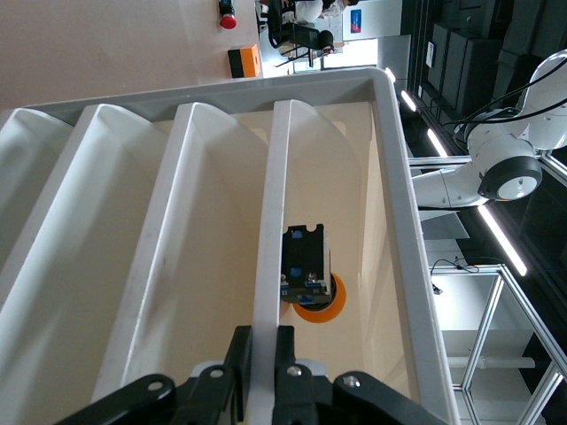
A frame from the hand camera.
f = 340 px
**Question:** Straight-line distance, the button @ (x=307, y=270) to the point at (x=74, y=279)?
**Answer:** It's about 14.2 centimetres.

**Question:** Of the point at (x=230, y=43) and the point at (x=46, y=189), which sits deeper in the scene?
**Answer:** The farther one is the point at (x=230, y=43).

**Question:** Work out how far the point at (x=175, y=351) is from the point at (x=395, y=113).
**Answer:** Roughly 18.5 centimetres in a straight line.

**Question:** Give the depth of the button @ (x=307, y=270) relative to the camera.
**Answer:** I'd say 19.1 centimetres.

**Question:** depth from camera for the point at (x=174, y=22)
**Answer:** Depth: 56.0 centimetres.

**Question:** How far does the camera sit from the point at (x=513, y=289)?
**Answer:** It's about 156.7 centimetres away.

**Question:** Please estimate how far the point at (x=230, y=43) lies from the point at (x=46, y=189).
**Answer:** roughly 80.9 centimetres

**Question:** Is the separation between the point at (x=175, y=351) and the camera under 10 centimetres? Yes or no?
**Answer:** No.

